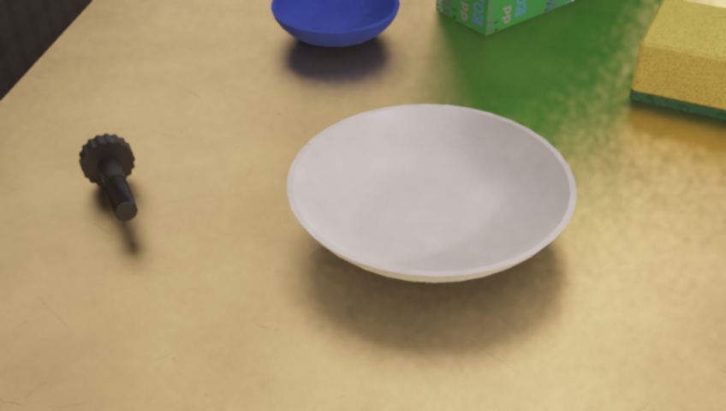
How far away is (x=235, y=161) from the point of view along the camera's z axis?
1.639ft

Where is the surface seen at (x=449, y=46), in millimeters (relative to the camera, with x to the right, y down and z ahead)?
(60, -110, 606)

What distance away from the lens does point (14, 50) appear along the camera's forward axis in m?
0.969

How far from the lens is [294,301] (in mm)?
408

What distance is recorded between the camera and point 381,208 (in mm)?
456

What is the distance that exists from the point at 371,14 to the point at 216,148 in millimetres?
188

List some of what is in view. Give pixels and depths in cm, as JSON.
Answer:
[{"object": "bowl", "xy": [335, 20], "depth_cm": 63.2}]

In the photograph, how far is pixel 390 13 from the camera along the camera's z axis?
0.616 metres

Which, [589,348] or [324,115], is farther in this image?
[324,115]

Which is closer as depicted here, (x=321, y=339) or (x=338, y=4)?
(x=321, y=339)

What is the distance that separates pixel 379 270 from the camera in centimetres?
38.3

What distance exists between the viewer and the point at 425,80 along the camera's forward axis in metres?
0.569

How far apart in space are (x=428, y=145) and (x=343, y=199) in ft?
0.205

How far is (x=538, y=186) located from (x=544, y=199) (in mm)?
11

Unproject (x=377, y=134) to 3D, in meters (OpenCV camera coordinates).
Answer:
(0.008, -0.039, 0.484)

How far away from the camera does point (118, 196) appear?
17.40 inches

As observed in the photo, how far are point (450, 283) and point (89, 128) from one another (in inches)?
9.88

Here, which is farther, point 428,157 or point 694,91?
point 694,91
